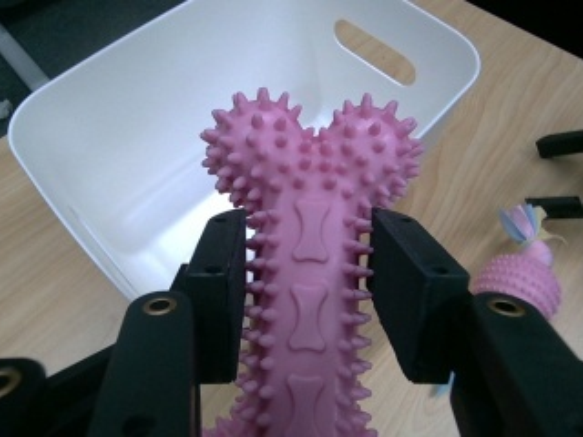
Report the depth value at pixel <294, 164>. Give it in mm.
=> about 91 millimeters
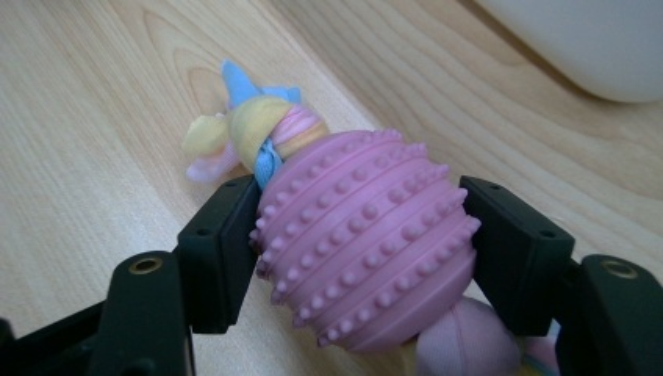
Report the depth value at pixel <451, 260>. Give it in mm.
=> about 75 millimeters
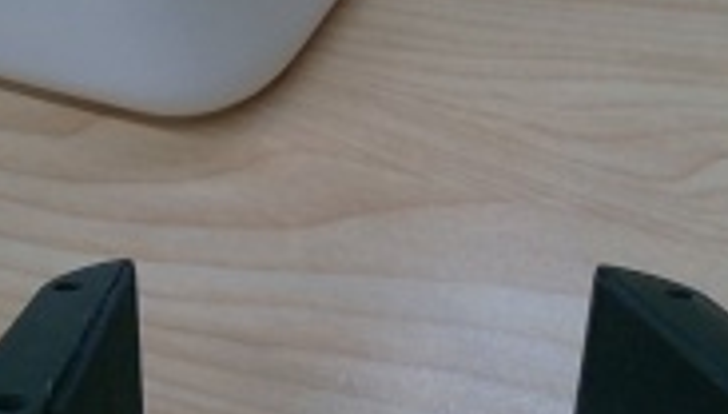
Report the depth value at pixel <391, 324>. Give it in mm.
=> about 182 millimeters
